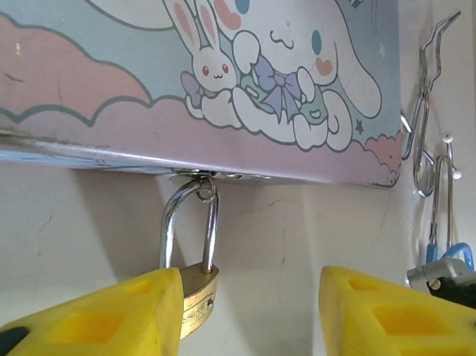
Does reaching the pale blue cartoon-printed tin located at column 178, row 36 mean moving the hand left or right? Left
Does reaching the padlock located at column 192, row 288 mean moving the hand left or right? Left
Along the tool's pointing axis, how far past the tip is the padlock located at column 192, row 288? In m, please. 0.037 meters
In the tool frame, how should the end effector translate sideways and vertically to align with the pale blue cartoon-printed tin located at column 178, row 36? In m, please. 0.016 meters left, 0.059 meters up
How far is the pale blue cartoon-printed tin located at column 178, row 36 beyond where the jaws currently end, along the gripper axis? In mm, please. 16 millimeters
